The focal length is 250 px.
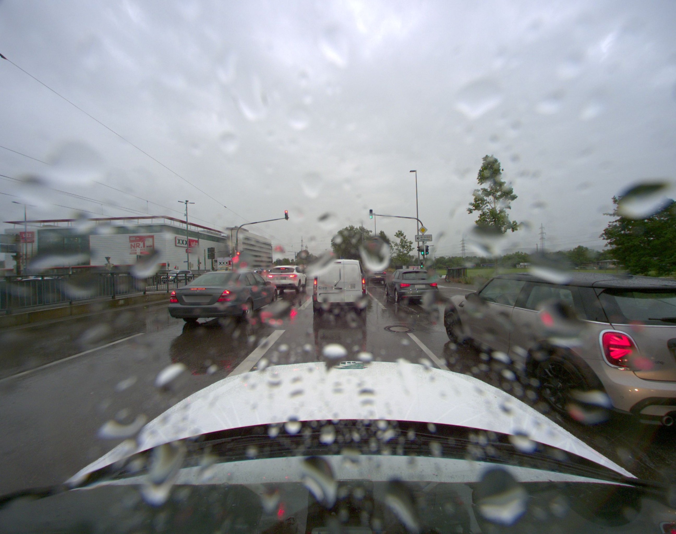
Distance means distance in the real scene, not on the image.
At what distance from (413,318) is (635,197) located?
1487 inches

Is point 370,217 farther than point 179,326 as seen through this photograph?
Yes

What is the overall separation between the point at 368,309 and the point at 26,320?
9.12 m

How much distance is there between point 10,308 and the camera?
21.1ft

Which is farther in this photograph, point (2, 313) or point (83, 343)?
point (83, 343)

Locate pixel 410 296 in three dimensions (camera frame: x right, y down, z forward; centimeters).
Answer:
(258, 115, 964)

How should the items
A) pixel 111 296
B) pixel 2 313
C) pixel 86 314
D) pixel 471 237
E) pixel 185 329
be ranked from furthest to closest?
pixel 471 237
pixel 111 296
pixel 86 314
pixel 2 313
pixel 185 329

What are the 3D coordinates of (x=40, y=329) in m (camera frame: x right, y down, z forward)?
(-7.74, 1.62, 6.47)

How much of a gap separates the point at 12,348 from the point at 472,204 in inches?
831

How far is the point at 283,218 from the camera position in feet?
76.0

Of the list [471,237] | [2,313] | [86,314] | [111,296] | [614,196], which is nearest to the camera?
[2,313]

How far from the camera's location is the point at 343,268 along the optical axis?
25.5 feet

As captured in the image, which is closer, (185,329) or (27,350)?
(185,329)

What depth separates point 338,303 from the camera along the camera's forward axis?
25.1ft

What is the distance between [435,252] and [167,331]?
21180 mm

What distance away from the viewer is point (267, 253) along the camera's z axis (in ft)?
46.5

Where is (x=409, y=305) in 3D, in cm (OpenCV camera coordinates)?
(256, 152, 969)

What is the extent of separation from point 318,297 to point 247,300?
6.88 ft

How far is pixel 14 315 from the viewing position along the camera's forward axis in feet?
20.9

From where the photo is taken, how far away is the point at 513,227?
15.7m

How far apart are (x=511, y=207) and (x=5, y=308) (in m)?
23.2

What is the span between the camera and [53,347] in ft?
23.7

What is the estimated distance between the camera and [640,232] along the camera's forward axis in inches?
1147
